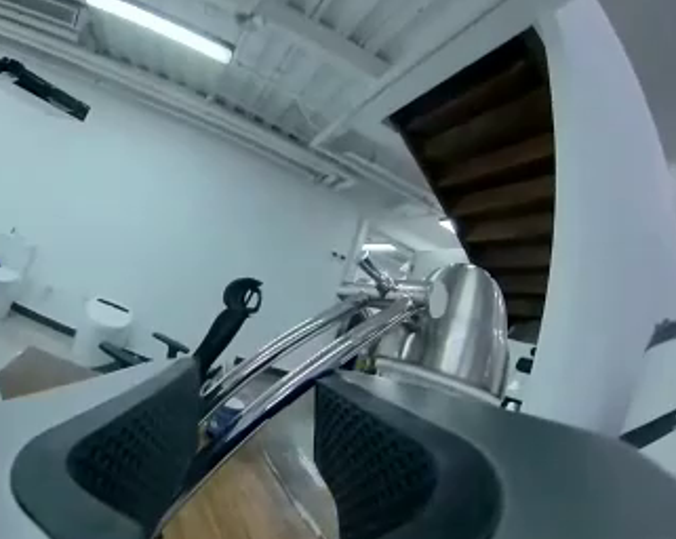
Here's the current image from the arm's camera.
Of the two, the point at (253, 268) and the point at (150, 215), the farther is the point at (253, 268).
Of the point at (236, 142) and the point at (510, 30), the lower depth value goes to the point at (510, 30).
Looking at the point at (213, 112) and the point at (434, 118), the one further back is the point at (213, 112).
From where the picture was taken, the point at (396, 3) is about 146 centimetres away.
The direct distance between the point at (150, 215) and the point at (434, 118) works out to 252 centimetres.
